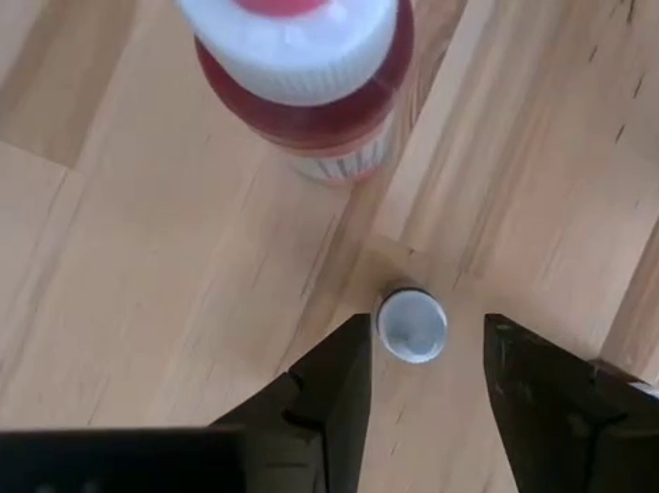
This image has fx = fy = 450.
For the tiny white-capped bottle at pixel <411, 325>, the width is 1.9 centimetres.
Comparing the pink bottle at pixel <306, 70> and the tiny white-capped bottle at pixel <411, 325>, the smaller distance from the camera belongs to the pink bottle.
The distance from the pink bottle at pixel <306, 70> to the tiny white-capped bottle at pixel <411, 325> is 7.1 centimetres.
